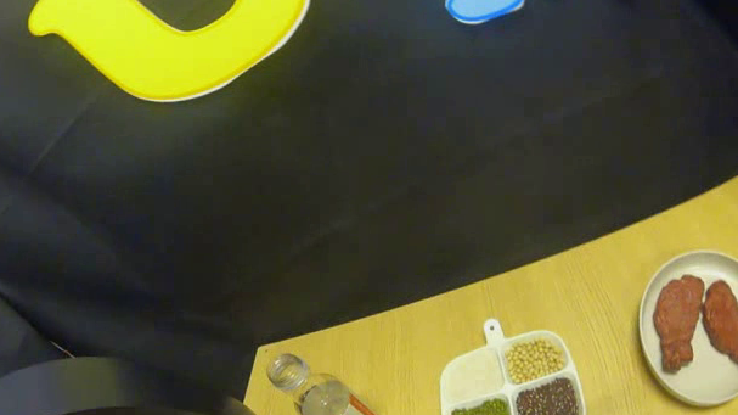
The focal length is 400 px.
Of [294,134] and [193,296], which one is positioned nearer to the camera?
[294,134]

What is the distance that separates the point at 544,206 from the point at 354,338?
380 millimetres

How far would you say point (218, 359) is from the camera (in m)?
0.67

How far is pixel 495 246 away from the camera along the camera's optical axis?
58.4 cm

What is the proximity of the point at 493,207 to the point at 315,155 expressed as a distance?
0.861ft

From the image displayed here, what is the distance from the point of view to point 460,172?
53.0cm

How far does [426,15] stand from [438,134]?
6.99 inches

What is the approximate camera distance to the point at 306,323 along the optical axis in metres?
0.65

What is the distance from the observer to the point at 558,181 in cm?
53.8

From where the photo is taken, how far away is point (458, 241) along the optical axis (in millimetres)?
579

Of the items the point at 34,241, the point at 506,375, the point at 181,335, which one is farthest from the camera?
the point at 181,335

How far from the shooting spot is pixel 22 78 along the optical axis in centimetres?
40.3

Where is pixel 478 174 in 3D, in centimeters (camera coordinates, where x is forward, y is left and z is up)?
(53.3, -15.4, 5.6)

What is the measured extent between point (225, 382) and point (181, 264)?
12.97 inches

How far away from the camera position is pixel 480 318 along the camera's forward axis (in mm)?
516

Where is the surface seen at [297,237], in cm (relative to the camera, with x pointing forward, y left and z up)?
(57.0, 10.6, -5.1)

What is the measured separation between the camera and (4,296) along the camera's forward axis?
0.50m

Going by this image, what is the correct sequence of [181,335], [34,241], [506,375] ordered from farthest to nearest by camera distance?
[181,335]
[34,241]
[506,375]

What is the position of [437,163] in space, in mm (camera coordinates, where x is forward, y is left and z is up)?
(523, -94, 68)

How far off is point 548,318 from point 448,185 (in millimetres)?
238

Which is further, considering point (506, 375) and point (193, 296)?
point (193, 296)

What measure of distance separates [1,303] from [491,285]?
92.5 centimetres
